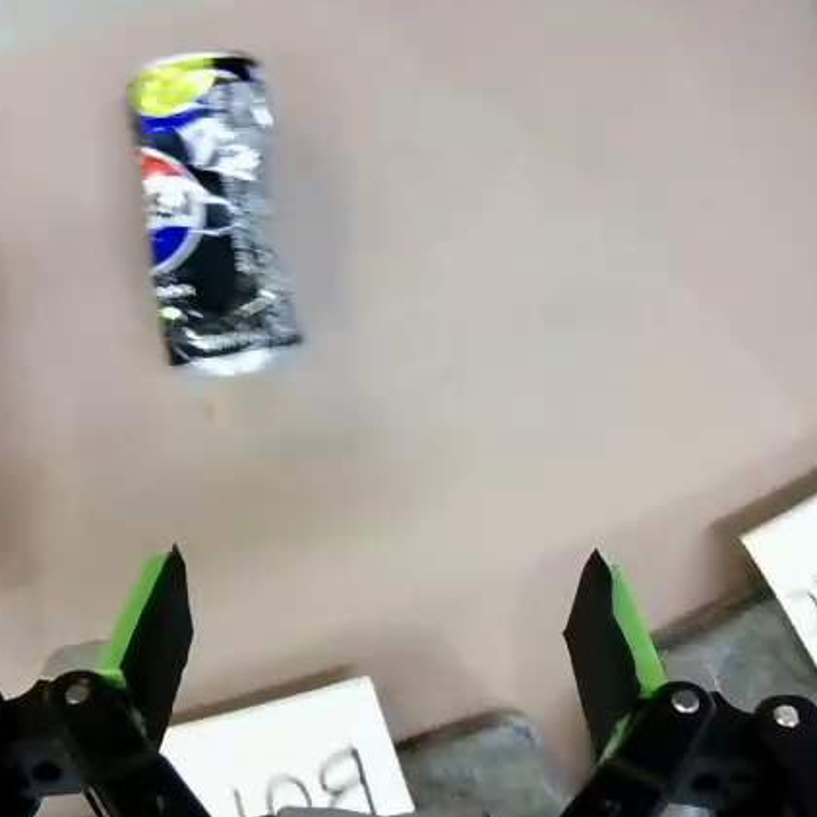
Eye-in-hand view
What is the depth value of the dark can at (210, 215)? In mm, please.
approximately 236 millimetres
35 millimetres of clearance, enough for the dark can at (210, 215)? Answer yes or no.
no
